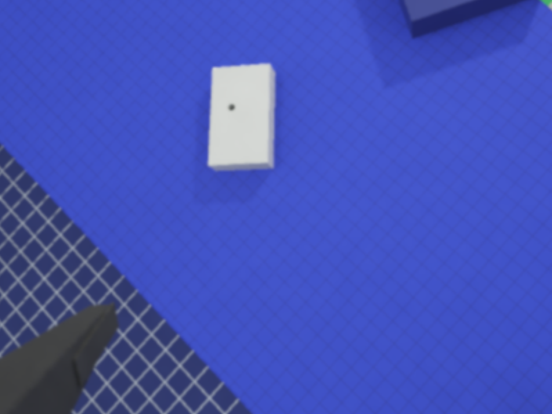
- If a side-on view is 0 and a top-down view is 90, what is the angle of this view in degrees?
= 72
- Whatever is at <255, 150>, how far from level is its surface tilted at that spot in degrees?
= 0
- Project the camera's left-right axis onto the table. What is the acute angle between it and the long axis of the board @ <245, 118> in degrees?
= 89
